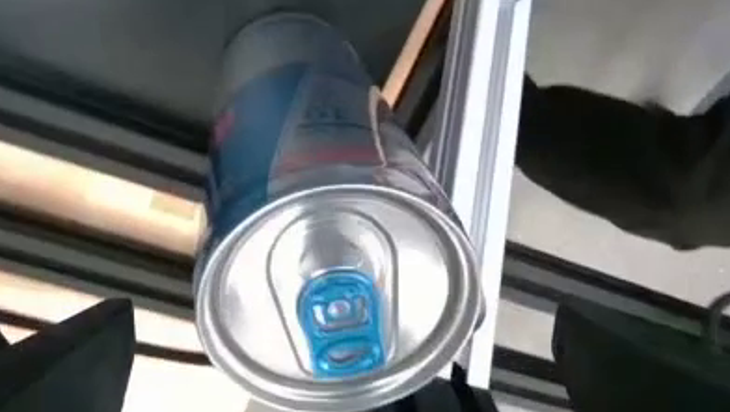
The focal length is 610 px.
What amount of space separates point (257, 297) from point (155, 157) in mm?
127

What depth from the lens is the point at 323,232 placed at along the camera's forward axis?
0.346 feet

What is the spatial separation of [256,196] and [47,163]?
0.481ft

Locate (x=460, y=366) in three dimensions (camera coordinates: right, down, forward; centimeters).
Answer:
(2.6, 4.4, 17.0)

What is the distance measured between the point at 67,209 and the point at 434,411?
6.39 inches

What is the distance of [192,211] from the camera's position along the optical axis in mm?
234

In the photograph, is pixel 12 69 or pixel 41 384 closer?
pixel 41 384

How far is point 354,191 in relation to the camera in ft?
0.340

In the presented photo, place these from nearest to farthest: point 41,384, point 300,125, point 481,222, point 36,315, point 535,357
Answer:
point 41,384 → point 300,125 → point 481,222 → point 36,315 → point 535,357

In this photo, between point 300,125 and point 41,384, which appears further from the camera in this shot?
point 300,125

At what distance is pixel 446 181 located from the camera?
0.188 m

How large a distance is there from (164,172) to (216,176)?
10.6 cm

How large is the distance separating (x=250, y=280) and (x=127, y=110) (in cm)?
14.0

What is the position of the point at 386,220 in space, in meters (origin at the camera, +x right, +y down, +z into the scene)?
(0.003, 0.003, 0.107)

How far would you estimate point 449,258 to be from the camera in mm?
112

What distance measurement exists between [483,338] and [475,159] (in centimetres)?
5.3

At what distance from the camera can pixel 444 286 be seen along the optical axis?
0.115m

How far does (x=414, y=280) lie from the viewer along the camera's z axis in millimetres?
112

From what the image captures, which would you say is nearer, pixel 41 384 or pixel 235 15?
pixel 41 384

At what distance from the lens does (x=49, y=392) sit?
0.232 ft

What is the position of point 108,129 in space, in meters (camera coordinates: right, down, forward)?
(-0.092, -0.028, 0.208)

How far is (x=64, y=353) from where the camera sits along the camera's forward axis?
7.5 cm

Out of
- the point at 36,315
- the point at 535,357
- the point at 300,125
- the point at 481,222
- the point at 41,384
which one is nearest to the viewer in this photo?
the point at 41,384
